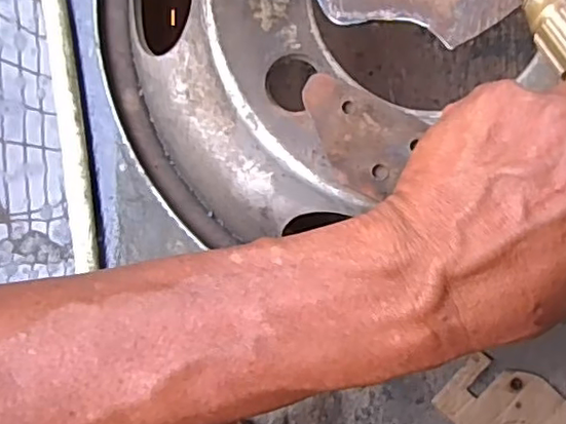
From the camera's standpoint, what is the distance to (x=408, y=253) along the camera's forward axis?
19.6cm

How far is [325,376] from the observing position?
0.195 metres

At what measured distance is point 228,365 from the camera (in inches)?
7.55

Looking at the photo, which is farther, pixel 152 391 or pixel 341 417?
pixel 341 417

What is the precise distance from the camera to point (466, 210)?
0.194m

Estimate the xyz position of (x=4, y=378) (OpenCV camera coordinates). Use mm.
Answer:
(-83, 50, 191)

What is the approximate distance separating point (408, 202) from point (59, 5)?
50.8 cm

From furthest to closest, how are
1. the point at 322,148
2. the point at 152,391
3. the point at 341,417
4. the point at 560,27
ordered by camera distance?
the point at 341,417 > the point at 322,148 > the point at 560,27 > the point at 152,391

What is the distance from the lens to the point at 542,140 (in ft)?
0.629

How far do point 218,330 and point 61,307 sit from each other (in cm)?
4.9

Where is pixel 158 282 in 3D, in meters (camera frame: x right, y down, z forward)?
(-0.040, 0.023, 0.205)

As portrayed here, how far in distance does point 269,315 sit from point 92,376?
56mm

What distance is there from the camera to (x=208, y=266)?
0.207 m

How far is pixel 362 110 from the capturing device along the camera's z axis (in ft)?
1.233

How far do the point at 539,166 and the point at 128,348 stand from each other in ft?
0.460

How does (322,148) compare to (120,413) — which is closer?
(120,413)

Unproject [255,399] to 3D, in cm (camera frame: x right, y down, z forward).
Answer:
(-0.9, 6.0, 19.4)

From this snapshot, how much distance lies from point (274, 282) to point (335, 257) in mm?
21

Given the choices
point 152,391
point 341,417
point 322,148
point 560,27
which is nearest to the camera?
point 152,391

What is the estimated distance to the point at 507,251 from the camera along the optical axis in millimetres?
190

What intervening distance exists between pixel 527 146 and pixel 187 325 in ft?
0.401

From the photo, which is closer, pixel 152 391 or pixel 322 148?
pixel 152 391

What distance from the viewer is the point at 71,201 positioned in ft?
1.985
